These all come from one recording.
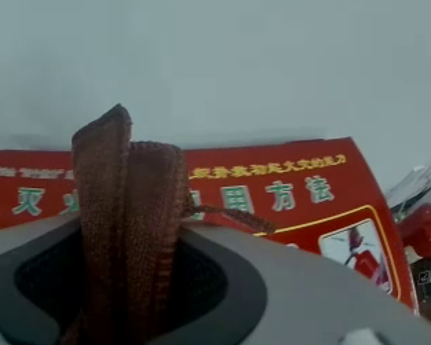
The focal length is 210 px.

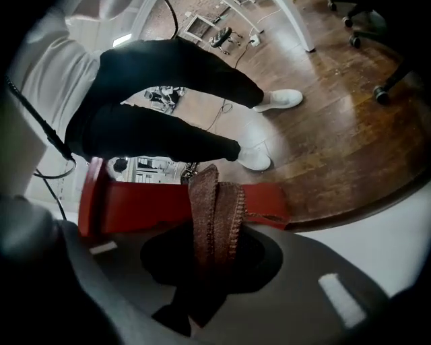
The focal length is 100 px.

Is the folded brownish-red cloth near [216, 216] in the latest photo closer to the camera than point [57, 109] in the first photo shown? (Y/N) Y
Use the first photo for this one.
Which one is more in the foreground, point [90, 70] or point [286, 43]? point [90, 70]
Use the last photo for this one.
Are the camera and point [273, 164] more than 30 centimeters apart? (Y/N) Y
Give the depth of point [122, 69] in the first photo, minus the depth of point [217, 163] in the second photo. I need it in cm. -60.3
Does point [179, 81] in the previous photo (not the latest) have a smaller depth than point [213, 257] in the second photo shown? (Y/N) N
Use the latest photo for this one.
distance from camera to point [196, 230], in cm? 7.7
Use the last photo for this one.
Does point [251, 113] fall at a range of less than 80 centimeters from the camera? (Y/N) Y
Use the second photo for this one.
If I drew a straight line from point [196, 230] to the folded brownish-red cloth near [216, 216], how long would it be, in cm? 2.1
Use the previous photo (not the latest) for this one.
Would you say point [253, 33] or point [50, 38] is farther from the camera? point [253, 33]
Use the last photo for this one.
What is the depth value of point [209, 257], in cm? 6.7
